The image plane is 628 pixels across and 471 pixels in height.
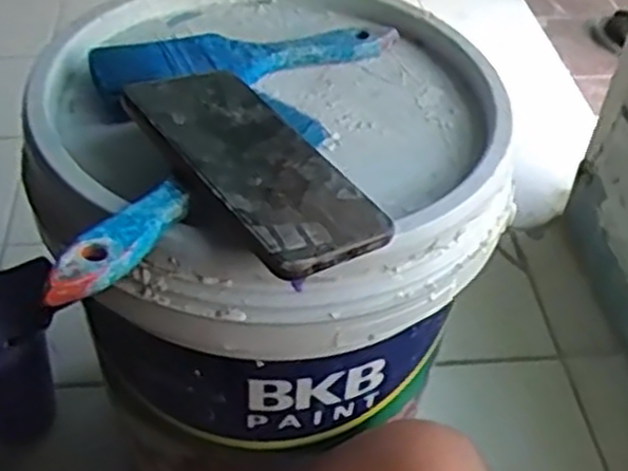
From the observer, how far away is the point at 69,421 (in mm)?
791

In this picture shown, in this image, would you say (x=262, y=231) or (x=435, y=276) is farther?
(x=435, y=276)

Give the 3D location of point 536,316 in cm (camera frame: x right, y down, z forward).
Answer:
(25.0, 9.1, 88.7)

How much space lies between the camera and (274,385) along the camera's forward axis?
0.48 metres

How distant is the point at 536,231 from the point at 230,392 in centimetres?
58.1

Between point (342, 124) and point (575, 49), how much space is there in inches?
41.30

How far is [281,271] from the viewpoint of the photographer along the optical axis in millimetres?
368

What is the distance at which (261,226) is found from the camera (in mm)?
379

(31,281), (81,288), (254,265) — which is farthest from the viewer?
(31,281)

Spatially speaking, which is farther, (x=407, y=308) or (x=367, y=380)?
(x=367, y=380)

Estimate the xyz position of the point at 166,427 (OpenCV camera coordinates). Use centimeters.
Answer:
(-10.0, 13.0, 54.6)

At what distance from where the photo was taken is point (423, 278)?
44.0cm

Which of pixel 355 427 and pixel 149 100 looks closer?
pixel 149 100

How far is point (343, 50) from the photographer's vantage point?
0.55 m

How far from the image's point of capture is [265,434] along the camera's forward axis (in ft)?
1.73

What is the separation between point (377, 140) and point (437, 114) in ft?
0.16

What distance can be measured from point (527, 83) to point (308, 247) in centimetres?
104.3

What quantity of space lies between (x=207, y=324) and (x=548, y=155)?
1.03 metres

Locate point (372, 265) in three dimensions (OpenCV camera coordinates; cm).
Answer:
(3.0, 1.6, 41.7)

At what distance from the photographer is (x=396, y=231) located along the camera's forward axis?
0.41m

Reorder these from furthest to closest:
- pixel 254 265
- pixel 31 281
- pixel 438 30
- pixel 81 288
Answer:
pixel 31 281 → pixel 438 30 → pixel 254 265 → pixel 81 288

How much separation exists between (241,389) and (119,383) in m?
0.11

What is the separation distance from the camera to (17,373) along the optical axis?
64.0 cm
